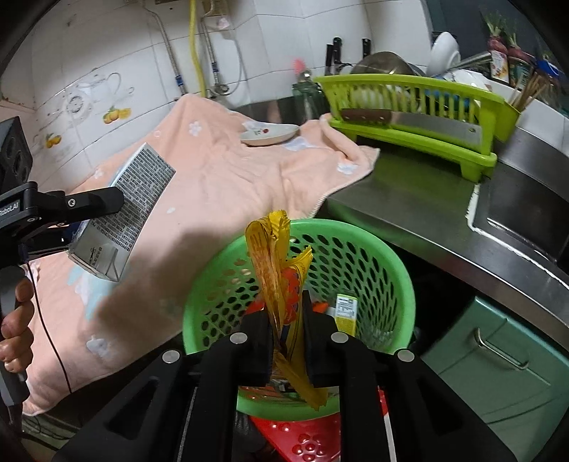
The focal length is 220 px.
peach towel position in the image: (220, 184)
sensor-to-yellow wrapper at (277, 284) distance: 0.10 m.
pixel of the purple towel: Not visible.
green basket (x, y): (402, 284)
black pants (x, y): No black pants in view.
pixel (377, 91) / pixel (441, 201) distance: 0.25 m.
